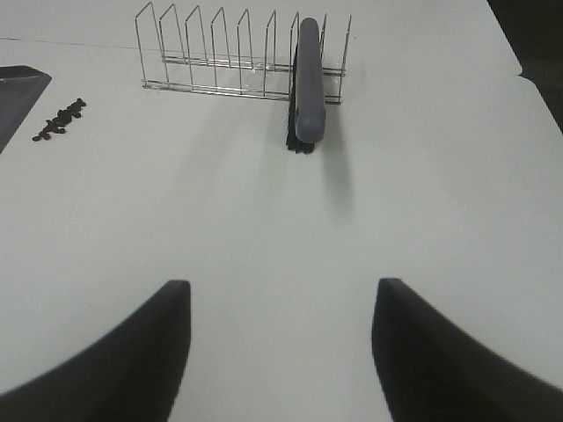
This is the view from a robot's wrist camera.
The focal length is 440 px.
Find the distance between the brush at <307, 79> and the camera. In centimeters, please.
About 43.7 cm from the camera.

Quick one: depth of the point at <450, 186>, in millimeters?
Maybe 516 mm.

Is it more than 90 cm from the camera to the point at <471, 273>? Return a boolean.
False

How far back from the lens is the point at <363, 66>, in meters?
Roughly 0.714 m.

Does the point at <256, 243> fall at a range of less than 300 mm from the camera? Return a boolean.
False

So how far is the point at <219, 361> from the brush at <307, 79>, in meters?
Roughly 0.273 m.

